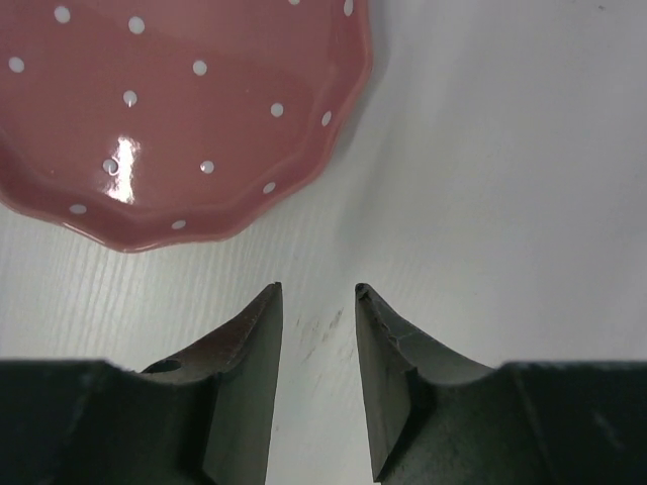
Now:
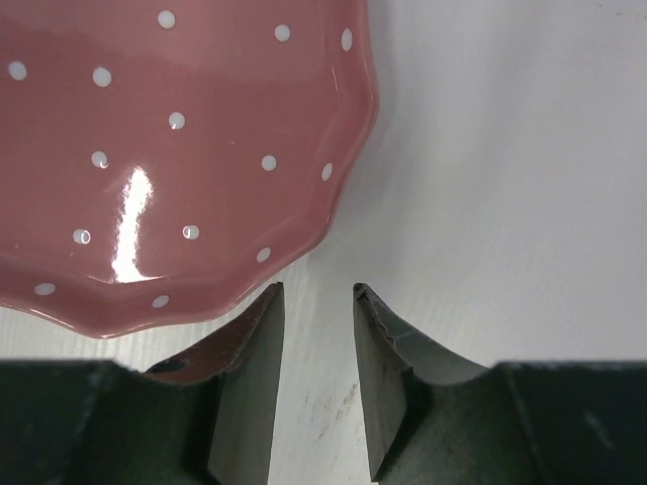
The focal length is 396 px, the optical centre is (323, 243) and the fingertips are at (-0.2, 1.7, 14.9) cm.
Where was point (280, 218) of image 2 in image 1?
[284, 157]
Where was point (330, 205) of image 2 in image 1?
[328, 146]
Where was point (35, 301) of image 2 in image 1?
[69, 218]
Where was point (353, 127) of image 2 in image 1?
[350, 81]
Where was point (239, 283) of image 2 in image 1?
[247, 210]
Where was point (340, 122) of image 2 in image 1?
[339, 77]
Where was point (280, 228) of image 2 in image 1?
[284, 166]
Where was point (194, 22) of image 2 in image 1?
out of view
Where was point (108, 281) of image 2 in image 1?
[133, 205]
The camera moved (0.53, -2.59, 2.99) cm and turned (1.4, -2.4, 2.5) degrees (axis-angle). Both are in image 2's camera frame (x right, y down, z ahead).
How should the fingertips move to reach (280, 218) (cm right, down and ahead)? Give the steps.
Match in image 1: (284, 157)
Lens distortion: small
With the camera's turn undone = (284, 157) rotated by (-1.4, 2.4, -2.5) degrees = (297, 169)
Disparity in y = 169 − 218 = -49 px
Pixels from centre = 169 − 243 = -74 px
Depth = (focal length × move down − pixels from centre × move ahead) ÷ disparity = (396 × (-2.59) − (-74) × 2.99) ÷ (-49) = (-1025.64 − (-221.26)) ÷ (-49) = -804.38 ÷ (-49) = 16.4 cm
Right of the camera = (x − centre x) × depth ÷ focal length = (280 − 323) × 16.4 ÷ 396 = -1.8 cm
Down from the camera = (y − centre y) × depth ÷ focal length = (218 − 243) × 16.4 ÷ 396 = -1.0 cm
From the fingertips = (right, down, depth) − fingertips = (-1.8, -1.0, 16.4) − (-0.2, 1.7, 14.9) = (-1.6, -2.7, 1.5) cm
Between the fingers? no
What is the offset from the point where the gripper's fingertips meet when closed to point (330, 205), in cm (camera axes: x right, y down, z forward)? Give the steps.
Match in image 1: (328, 146)
Lens distortion: small
With the camera's turn undone = (328, 146) rotated by (-1.4, 2.4, -2.5) degrees = (341, 156)
Disparity in y = 156 − 205 = -49 px
Pixels from centre = 156 − 243 = -87 px
Depth = (focal length × move down − pixels from centre × move ahead) ÷ disparity = (396 × (-2.59) − (-87) × 2.99) ÷ (-49) = (-1025.64 − (-260.13)) ÷ (-49) = -765.51 ÷ (-49) = 15.6 cm
Right of the camera = (x − centre x) × depth ÷ focal length = (330 − 323) × 15.6 ÷ 396 = 0.3 cm
Down from the camera = (y − centre y) × depth ÷ focal length = (205 − 243) × 15.6 ÷ 396 = -1.5 cm
From the fingertips = (right, down, depth) − fingertips = (0.3, -1.5, 15.6) − (-0.2, 1.7, 14.9) = (0.5, -3.2, 0.7) cm
Between the fingers? no
